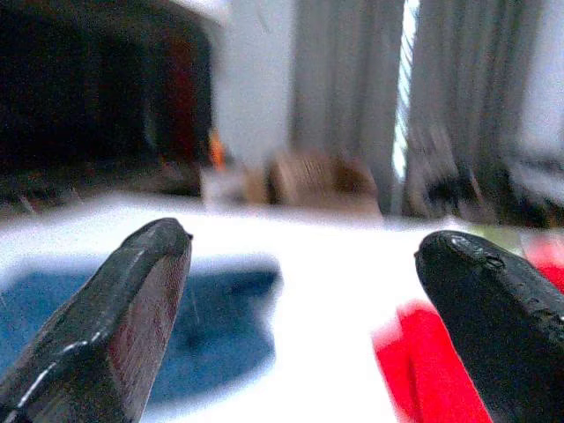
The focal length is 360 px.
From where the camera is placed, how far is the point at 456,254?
8.4 centimetres

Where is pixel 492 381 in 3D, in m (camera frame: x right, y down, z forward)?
(0.043, 0.035, 0.073)

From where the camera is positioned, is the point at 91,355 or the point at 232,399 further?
the point at 232,399

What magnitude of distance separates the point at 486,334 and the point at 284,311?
0.408 m

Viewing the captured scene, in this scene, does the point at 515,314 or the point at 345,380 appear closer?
the point at 515,314

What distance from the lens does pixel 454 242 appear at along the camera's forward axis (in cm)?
8.6

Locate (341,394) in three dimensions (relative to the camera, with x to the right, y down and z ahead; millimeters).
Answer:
(54, 173, 330)

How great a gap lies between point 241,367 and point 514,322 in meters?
0.316

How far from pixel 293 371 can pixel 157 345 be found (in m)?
0.314

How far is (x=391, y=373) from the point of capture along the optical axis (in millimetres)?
348

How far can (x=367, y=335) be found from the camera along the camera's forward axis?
1.360 feet

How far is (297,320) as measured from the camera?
0.446m

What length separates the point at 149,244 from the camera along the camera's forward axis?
77mm

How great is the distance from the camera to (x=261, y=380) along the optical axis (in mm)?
346

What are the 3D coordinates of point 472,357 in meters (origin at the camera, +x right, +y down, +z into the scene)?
(0.042, 0.033, 0.079)

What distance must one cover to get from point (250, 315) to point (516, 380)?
1.162 ft

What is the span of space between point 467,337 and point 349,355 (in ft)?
1.077

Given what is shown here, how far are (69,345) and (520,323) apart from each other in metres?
0.077

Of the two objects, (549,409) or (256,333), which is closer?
(549,409)

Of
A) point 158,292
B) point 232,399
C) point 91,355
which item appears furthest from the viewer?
point 232,399

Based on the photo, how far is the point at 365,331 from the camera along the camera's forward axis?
16.61 inches

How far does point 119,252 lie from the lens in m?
0.073

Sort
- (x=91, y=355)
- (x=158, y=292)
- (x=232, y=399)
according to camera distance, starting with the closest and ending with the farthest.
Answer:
(x=91, y=355) → (x=158, y=292) → (x=232, y=399)
